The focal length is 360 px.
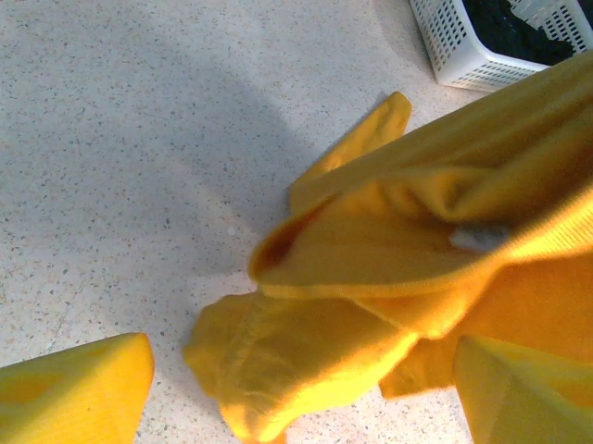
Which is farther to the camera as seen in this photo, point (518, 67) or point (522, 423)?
point (518, 67)

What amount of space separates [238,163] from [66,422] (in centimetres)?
35.2

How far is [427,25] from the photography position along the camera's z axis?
58.9 cm

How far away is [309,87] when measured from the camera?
47.8cm

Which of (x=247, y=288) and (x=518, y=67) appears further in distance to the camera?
(x=518, y=67)

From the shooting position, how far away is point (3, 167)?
309 mm

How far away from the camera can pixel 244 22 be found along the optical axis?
47.3cm

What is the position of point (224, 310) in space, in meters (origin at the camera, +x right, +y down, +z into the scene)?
(-0.063, 0.078, 0.315)

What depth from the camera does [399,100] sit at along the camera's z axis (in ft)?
1.737

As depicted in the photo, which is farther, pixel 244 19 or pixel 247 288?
pixel 244 19

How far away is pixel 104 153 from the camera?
1.136ft

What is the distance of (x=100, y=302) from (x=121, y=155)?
0.142 meters

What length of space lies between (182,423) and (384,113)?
0.445m

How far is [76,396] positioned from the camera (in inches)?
2.53

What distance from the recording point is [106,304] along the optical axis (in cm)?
30.5

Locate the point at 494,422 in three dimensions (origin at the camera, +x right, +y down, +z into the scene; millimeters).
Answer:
(42, 42, 75)

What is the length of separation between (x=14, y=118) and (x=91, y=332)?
20.8 cm
